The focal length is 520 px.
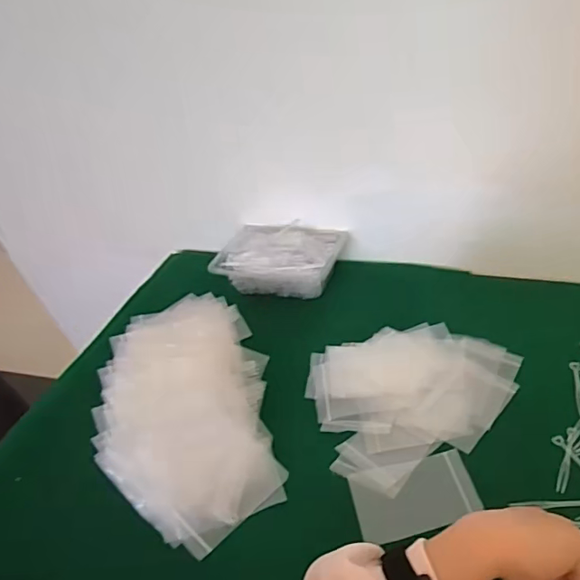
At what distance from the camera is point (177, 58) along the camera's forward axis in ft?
2.963

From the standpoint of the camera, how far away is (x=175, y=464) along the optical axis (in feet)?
1.704

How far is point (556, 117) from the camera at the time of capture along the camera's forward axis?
852 mm

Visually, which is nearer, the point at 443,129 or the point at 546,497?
the point at 546,497

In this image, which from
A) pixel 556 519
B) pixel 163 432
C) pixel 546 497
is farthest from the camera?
pixel 163 432

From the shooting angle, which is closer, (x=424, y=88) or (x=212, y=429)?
(x=212, y=429)

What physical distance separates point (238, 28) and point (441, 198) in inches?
15.58

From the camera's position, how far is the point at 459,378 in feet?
1.906

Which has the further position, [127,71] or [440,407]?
[127,71]

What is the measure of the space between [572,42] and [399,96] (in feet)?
0.919

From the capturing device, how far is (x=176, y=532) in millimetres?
488

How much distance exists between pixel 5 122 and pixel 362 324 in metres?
0.637

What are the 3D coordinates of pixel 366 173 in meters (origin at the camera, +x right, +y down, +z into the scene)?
(0.141, -0.190, 0.943)

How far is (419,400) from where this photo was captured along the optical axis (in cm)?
56.7

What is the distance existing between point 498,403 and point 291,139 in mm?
590

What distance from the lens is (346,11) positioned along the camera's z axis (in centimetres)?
89.0

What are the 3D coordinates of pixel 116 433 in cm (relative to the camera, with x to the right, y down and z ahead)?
(-17.1, 15.3, 55.6)

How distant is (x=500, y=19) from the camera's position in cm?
85.4

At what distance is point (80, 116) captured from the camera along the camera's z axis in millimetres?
970

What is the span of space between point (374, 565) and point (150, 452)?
26.8cm

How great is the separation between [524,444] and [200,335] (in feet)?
1.321

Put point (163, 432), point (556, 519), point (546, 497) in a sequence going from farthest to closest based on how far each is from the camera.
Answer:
point (163, 432), point (546, 497), point (556, 519)

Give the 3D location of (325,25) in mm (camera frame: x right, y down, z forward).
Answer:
(70, -388, 896)
